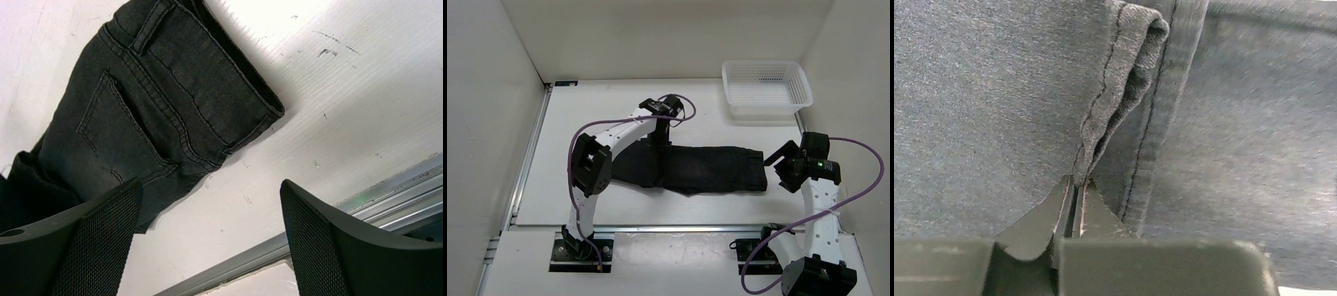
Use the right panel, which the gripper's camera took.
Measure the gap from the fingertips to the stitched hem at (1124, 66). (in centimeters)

~5.8 centimeters

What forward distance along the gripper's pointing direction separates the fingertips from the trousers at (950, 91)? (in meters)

~0.057 meters

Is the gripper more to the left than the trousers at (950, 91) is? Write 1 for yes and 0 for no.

0

